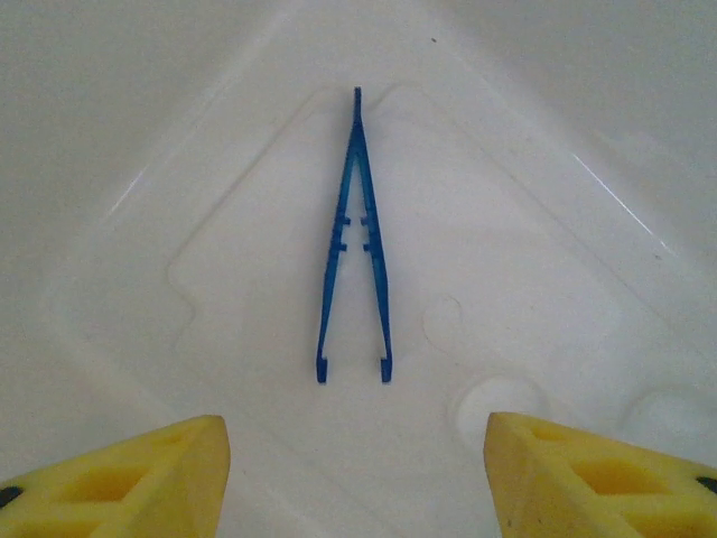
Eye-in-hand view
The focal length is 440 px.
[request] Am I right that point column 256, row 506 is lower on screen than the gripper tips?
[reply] Yes.
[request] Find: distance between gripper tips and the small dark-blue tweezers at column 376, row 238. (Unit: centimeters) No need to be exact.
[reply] Estimated at 9cm.
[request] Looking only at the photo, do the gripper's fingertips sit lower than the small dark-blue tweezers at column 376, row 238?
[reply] Yes.
